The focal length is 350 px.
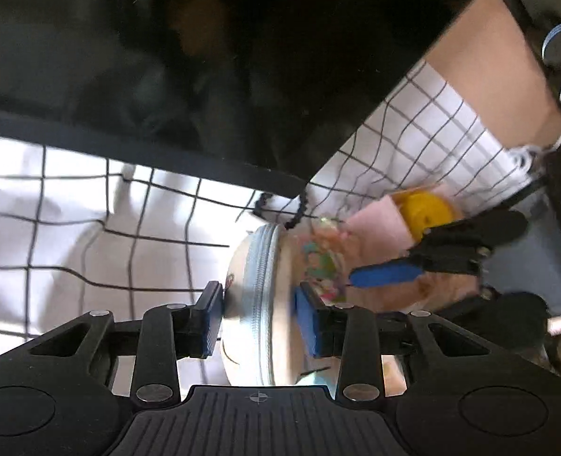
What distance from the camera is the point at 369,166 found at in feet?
1.257

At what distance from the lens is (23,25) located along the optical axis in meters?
0.093

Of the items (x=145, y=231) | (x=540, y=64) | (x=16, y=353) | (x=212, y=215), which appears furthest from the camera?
(x=540, y=64)

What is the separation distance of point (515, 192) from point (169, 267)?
0.607 meters

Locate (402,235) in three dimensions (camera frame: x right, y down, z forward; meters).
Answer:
(0.130, 0.009, 0.357)

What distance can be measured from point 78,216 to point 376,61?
199 mm

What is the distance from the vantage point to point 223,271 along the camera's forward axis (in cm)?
28.3

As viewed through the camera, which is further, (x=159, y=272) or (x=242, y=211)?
(x=242, y=211)

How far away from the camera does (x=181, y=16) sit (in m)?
0.115

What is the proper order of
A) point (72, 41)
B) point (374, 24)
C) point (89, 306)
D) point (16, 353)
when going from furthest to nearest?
point (89, 306)
point (374, 24)
point (72, 41)
point (16, 353)

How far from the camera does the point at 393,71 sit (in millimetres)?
163

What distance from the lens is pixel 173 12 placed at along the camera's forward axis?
0.369 feet

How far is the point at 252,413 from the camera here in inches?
2.25

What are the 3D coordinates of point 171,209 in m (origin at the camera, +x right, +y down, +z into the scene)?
(-0.084, -0.014, 0.263)

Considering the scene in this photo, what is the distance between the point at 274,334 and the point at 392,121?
0.338 meters

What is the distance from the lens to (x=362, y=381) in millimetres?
66

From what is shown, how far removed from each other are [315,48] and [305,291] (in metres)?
0.106

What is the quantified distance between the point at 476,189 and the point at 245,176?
0.494m

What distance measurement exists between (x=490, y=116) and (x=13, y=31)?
1.844 ft

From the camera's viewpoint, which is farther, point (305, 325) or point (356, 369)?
point (305, 325)

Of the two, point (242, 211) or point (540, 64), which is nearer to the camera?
point (242, 211)

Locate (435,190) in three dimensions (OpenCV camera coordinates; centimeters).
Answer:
(23.0, -5.2, 47.7)

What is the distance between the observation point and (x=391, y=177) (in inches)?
16.75
